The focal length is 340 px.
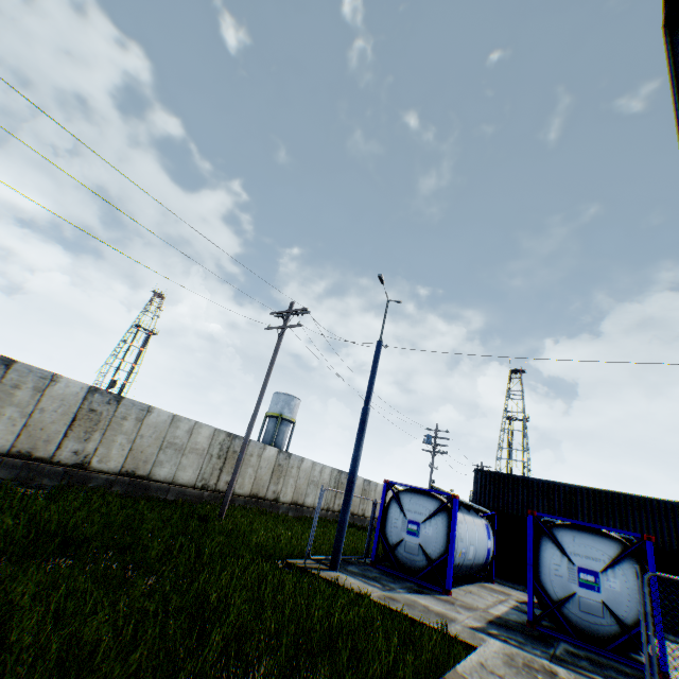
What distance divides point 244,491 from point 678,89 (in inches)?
840

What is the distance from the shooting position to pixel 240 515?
47.8 feet

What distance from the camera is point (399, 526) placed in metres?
12.7

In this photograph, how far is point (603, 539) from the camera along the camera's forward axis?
9.74m

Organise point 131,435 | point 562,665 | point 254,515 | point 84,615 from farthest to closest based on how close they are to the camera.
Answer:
point 254,515 > point 131,435 > point 562,665 > point 84,615

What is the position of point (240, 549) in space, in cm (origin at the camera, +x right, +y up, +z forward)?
(-282, -595, 964)

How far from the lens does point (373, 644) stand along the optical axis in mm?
5750

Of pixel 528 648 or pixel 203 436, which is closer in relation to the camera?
pixel 528 648

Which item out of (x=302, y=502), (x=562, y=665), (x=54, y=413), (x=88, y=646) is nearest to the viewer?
(x=88, y=646)

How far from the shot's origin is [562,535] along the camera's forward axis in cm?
1023

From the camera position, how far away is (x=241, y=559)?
26.5 feet

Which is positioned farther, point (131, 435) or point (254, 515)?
point (254, 515)

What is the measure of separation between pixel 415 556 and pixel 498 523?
10.3 metres

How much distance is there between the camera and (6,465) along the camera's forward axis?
11141 millimetres

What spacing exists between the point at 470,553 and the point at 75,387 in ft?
53.7

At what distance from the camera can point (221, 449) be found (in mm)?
17734

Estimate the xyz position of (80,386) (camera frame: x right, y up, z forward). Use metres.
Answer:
(-9.85, -1.79, 12.89)

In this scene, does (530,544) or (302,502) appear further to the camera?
(302,502)

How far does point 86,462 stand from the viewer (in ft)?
42.5

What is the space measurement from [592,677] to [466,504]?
7929mm

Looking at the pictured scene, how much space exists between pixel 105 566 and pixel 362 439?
752 centimetres

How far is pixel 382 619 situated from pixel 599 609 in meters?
6.80

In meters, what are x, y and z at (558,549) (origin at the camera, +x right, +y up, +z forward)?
(6.51, -6.23, 10.09)
